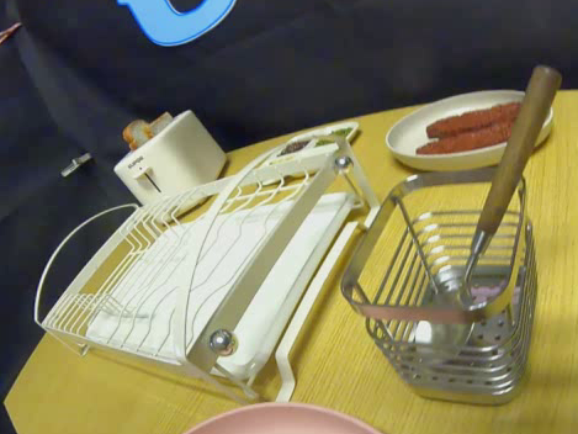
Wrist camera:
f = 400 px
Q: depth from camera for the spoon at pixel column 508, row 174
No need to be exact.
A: 17 centimetres
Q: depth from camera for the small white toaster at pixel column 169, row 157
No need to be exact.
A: 66 centimetres
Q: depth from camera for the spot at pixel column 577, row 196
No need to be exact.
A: 27 centimetres
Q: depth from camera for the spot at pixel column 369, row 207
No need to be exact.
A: 40 centimetres
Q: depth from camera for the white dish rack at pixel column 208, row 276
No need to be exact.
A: 47 centimetres
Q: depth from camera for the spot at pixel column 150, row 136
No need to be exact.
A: 72 centimetres
